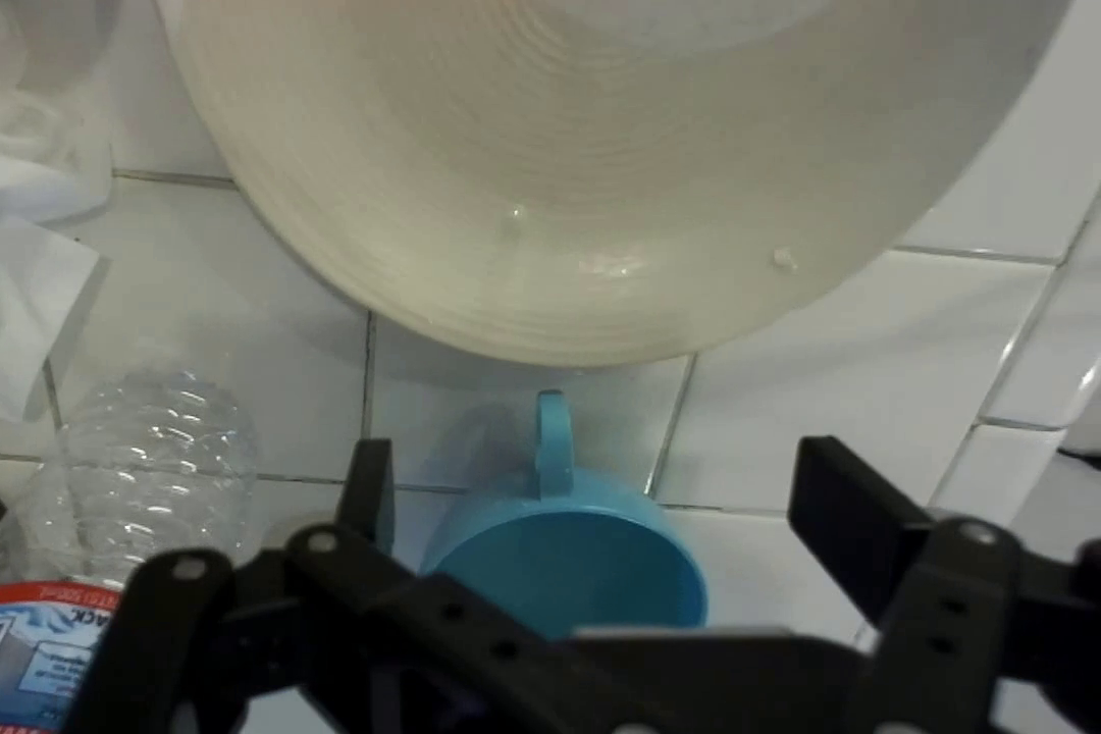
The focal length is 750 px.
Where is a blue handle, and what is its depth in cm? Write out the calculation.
Location: (555, 447)
Edge pixels: (554, 390), (554, 496)
Size in pixels = 496 - 390 = 106 px
Physical size ~ 3.3 cm
Depth = focal length * physical size / size in pixels = 750 * 3.3 / 106 = 23.3 cm
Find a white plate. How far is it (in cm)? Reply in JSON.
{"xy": [582, 176], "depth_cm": 21.8}
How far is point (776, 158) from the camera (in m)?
0.21
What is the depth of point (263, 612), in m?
0.11
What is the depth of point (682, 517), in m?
0.29
